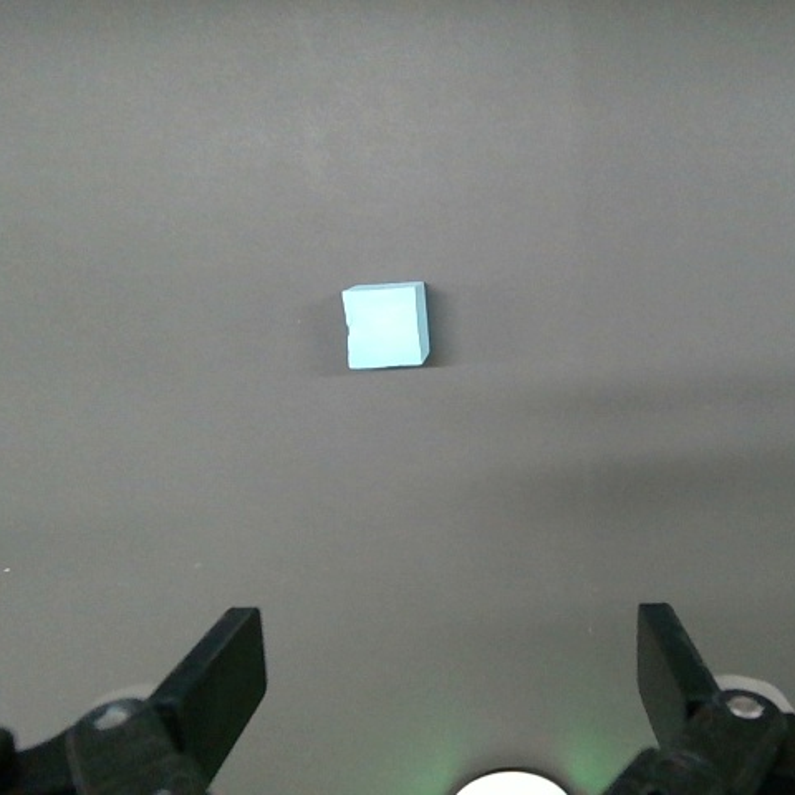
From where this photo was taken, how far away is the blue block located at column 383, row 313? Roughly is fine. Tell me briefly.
Depth: 501 mm.
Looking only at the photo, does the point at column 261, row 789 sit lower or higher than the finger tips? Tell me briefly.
The point at column 261, row 789 is lower in the photo.
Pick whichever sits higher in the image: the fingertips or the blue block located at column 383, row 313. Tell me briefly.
The blue block located at column 383, row 313 is higher in the image.
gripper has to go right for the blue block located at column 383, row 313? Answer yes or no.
no
